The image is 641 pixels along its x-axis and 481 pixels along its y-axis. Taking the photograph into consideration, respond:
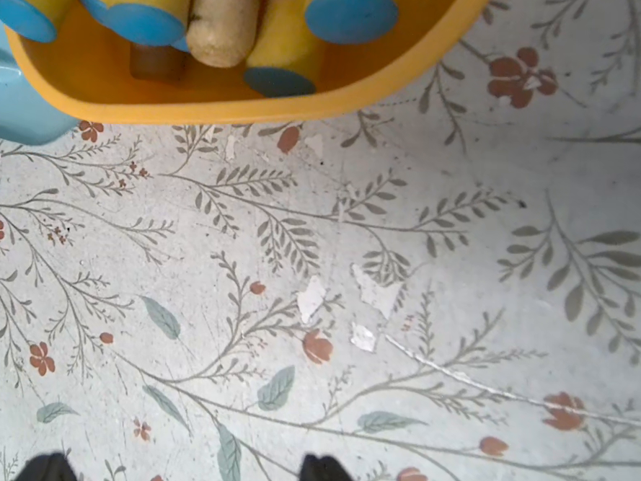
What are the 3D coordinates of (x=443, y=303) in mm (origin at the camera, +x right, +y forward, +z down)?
(41, 199, 21)

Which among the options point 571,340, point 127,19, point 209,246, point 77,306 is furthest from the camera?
point 77,306

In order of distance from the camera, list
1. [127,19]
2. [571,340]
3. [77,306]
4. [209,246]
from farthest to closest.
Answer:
[77,306], [209,246], [571,340], [127,19]

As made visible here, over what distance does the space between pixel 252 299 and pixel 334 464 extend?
0.124m

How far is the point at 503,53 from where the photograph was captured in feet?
0.609

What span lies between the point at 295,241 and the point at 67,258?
12.5 centimetres

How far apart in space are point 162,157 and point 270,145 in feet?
0.173

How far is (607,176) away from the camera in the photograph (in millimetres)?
185

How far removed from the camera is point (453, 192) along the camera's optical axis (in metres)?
0.194

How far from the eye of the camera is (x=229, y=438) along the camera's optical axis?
0.738ft

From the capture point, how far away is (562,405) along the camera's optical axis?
0.642ft

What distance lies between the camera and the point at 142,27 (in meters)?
0.142

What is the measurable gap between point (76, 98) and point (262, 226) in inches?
3.61

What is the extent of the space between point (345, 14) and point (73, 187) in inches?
6.47

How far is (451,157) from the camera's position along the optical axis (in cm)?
19.3

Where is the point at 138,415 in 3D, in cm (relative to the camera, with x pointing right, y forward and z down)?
(-9.2, 23.5, 8.2)

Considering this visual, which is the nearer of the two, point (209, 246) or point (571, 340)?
point (571, 340)

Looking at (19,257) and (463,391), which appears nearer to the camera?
(463,391)

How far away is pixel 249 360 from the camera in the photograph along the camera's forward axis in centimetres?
21.8

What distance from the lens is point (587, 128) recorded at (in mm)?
184

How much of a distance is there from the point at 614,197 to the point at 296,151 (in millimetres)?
104

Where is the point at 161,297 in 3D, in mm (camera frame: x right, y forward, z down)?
(-77, 225, 26)
